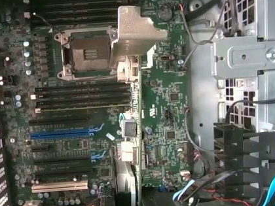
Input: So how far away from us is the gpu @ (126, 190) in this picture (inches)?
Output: 5.5in.
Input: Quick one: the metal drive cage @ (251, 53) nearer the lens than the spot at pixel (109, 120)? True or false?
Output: True.
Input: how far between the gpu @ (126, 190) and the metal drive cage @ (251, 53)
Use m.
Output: 0.261m.
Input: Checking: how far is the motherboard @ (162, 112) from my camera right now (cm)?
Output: 40.3cm.
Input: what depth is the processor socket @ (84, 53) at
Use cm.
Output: 38.2cm.
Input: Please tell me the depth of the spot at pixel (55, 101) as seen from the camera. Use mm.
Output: 376mm.
